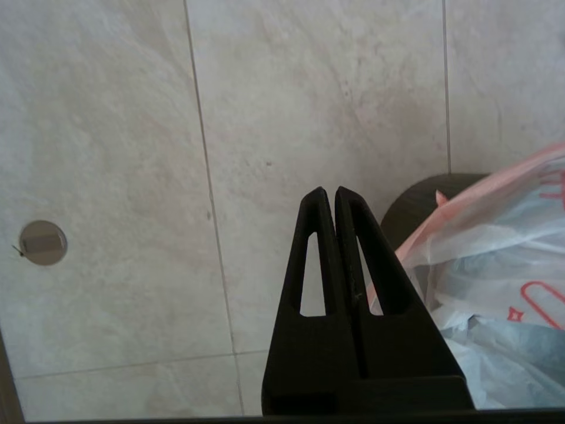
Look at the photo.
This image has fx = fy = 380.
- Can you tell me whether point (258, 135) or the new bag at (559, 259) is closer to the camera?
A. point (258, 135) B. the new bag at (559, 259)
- B. the new bag at (559, 259)
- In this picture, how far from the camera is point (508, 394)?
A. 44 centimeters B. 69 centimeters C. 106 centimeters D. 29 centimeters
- D. 29 centimeters
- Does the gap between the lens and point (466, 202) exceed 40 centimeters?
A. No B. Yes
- A. No
